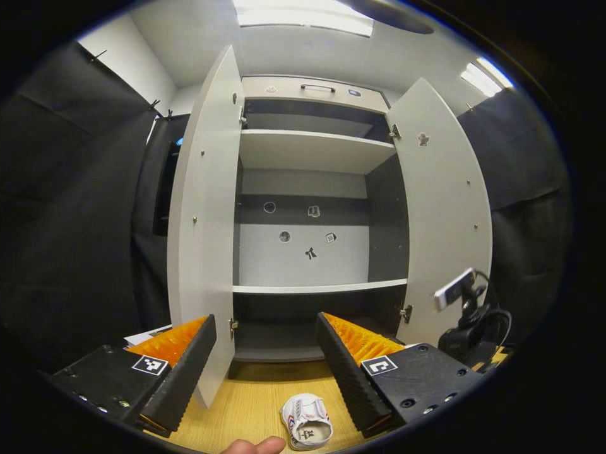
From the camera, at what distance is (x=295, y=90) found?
513 millimetres

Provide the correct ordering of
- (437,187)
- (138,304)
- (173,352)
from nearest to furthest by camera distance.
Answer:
(173,352), (437,187), (138,304)

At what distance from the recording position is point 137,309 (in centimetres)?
61.0

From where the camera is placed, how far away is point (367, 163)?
65.6 centimetres

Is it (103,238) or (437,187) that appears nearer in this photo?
(437,187)

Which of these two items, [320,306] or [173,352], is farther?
[320,306]

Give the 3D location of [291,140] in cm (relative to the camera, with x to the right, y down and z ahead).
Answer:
(-2.4, -27.7, 52.1)

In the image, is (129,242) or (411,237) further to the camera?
(129,242)

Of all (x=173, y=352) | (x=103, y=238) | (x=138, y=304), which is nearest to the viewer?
(x=173, y=352)

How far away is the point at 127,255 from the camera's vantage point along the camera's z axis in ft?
2.04

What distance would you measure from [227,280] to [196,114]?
32.8 cm

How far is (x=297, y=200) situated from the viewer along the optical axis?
0.70 metres

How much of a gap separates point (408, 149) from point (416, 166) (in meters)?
0.07

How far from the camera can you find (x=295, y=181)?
0.70 m

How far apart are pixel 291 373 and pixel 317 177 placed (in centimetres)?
74.8

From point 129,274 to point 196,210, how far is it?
30.58 inches

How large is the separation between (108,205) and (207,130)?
700 mm

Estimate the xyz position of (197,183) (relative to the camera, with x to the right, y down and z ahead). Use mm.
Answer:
(-124, -60, 211)

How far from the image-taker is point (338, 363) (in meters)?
0.09

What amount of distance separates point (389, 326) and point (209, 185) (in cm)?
62.6

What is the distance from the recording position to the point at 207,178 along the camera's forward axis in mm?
248

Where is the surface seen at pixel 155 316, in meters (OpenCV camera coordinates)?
(-0.683, 0.496, 0.679)

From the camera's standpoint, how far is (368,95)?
0.56 meters
